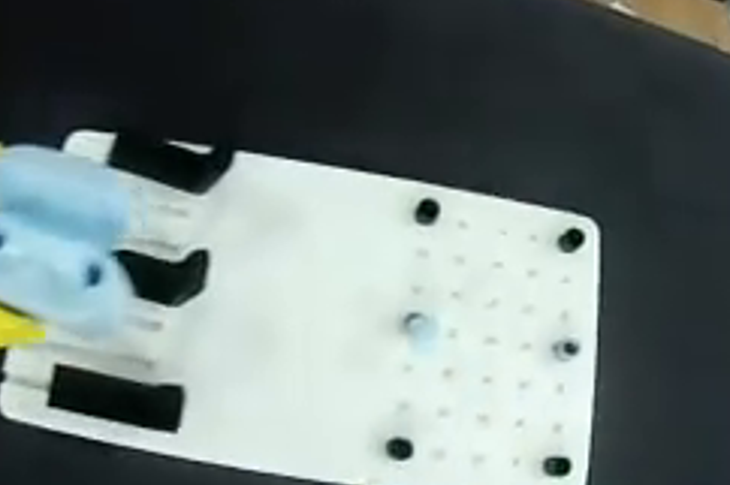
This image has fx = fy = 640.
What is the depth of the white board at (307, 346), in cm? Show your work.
Actual size: about 15.5 cm
Edges: (287, 473), (337, 170)
Size in the image = sqrt((337 - 287)^2 + (473 - 170)^2) = 307 px
Depth = focal length * actual size / size in the image = 640 * 15.5 / 307 = 32.3 cm
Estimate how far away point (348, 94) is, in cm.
34.7
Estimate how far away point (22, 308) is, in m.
0.152
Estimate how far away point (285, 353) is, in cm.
30.0
